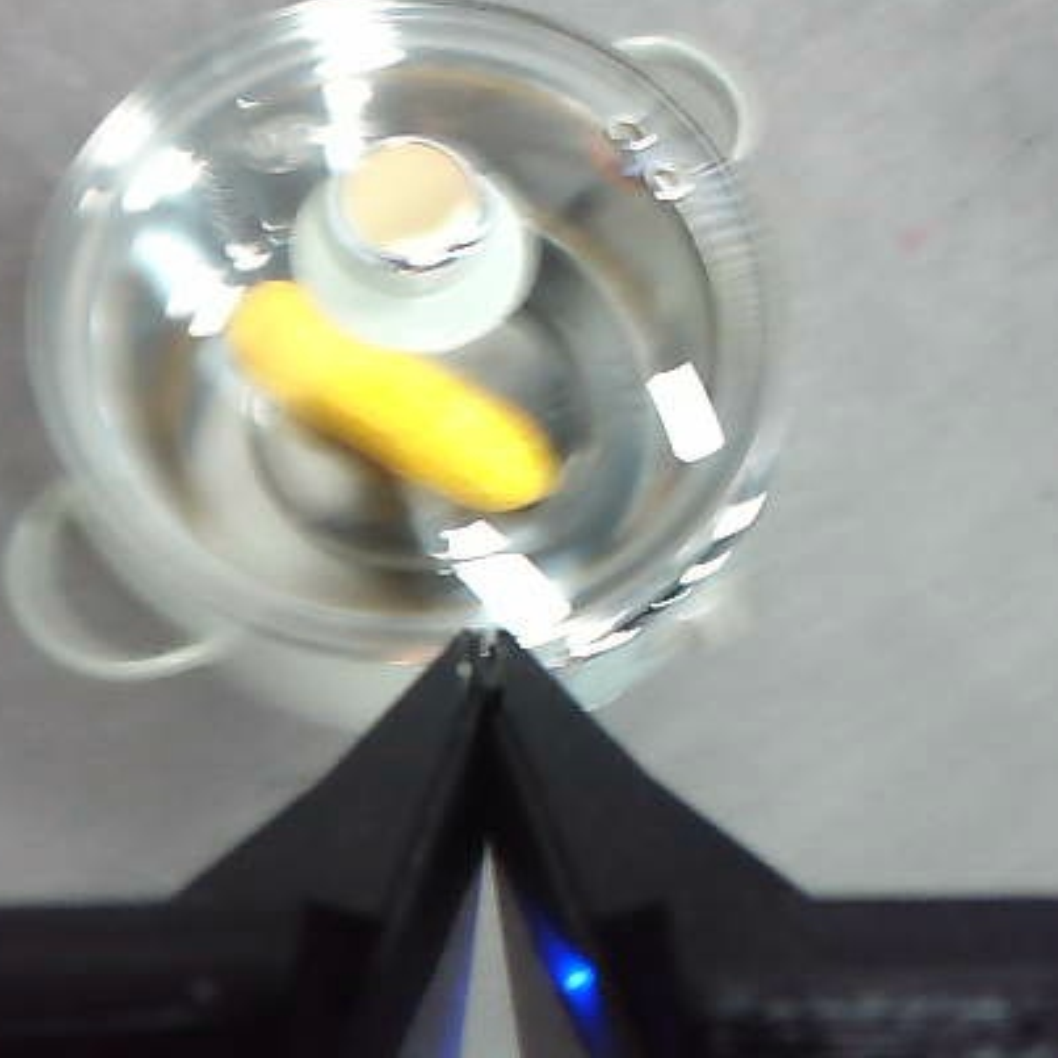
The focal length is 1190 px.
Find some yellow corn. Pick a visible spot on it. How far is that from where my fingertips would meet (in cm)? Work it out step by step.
Where the fingertips would meet: at (493, 715), depth ≈ 12.3 cm
Yellow corn: at (392, 397), depth ≈ 43.7 cm
Forward = object depth − fingertip depth = 43.7 − 12.3 = 31.4 cm
Right of the fingertips ≈ -3.5 cm
Down from the fingertips ≈ -4.1 cm
Straight-line distance = √(forward² + right² + down²) = √(31.4² + (-3.5)² + (-4.1)²) = 31.9 cm
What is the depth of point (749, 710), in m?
0.481
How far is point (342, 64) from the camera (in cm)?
41.8
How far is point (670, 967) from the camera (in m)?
0.053
